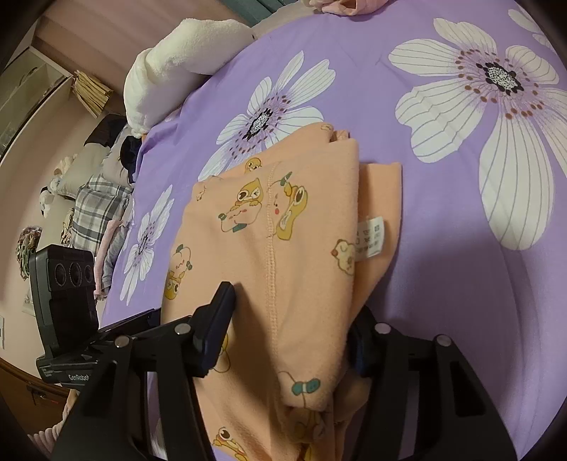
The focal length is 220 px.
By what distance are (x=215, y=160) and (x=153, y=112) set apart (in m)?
0.346

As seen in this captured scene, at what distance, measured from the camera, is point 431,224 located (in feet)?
0.298

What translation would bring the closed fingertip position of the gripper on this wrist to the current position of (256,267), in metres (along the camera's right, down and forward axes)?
(-0.016, -0.017, -0.011)

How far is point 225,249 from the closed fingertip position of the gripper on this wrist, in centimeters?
4.8

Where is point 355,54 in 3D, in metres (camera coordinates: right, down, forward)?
(0.085, -0.212, 0.184)

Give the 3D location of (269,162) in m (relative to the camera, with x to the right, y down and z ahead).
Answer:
(-0.012, -0.056, 0.169)

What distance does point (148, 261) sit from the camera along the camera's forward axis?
0.327 meters

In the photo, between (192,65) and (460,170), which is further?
(192,65)

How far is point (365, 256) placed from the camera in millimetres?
94

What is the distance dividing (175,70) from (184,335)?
0.514 metres

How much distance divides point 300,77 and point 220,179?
0.600ft

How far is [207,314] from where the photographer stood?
8.7cm

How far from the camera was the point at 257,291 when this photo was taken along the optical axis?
11.0 cm

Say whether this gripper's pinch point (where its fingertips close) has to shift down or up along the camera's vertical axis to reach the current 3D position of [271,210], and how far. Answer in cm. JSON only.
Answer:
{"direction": "up", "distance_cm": 4.9}

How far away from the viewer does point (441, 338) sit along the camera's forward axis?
0.063 m

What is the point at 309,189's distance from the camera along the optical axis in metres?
0.114

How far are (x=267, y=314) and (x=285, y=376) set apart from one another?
0.033 meters

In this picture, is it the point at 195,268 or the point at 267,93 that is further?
the point at 267,93

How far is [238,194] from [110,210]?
0.963 meters

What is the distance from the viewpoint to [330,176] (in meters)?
0.106

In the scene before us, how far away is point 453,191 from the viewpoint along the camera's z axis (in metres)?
0.087

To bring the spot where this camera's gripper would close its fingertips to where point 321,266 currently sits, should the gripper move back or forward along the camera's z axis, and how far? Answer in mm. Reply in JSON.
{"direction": "back", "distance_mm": 41}

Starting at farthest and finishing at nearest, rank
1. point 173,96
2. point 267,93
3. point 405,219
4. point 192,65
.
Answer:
point 173,96
point 192,65
point 267,93
point 405,219

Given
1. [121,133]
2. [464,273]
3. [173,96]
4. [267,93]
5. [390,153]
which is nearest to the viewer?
[464,273]

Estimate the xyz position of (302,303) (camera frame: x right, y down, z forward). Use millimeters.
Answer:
(7, 30, 87)

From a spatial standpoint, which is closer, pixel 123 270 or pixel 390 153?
pixel 390 153

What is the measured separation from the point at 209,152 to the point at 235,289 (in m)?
0.295
